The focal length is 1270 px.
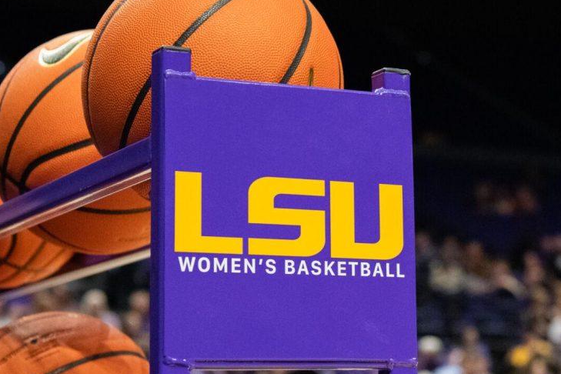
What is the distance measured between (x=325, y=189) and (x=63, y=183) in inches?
19.2

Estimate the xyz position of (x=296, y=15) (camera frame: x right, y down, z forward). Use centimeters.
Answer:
(3, -31, 234)

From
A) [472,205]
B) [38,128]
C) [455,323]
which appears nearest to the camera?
[38,128]

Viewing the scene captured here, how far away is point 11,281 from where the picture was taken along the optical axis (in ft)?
10.6

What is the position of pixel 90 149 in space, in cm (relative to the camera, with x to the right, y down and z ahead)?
(-39, -8, 265)

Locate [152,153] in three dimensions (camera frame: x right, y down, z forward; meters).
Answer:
(-0.19, -0.05, 1.90)

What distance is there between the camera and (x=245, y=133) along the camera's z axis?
193 cm

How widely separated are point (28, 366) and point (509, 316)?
1150cm

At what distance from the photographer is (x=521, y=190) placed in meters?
17.2

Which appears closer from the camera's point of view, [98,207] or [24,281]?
[98,207]

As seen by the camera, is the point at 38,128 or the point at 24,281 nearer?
the point at 38,128

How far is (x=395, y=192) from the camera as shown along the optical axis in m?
2.02

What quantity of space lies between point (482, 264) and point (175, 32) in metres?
12.3

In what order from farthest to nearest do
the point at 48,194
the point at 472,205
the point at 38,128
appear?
the point at 472,205, the point at 38,128, the point at 48,194

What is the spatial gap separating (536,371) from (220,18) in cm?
882

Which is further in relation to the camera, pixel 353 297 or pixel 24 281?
pixel 24 281

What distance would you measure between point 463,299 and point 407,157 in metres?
11.9

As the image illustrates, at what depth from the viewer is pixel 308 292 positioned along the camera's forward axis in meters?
1.93

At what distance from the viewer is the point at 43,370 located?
8.50 feet

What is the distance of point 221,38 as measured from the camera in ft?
7.23

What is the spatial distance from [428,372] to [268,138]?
29.7ft

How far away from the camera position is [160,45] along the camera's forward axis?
7.37 feet

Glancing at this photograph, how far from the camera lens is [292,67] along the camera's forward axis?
2254 mm
